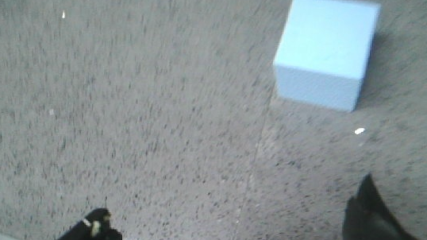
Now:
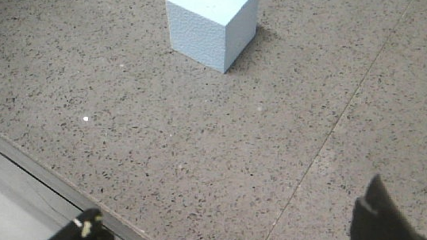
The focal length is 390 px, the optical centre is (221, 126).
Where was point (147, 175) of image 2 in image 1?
hidden
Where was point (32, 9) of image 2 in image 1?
out of view
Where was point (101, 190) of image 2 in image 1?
out of view
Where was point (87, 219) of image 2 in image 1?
on the gripper
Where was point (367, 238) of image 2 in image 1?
on the gripper
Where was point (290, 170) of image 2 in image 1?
[235, 167]
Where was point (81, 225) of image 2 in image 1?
on the gripper
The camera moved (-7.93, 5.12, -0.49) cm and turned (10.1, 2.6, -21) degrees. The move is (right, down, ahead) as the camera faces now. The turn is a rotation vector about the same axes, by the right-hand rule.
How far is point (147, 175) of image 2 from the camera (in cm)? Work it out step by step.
Same point in image 1: hidden, so can't triangulate
Estimated depth ≈ 30.4 cm
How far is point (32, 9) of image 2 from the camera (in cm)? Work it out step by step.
Same point in image 1: out of view, so can't triangulate
Estimated depth ≈ 39.8 cm
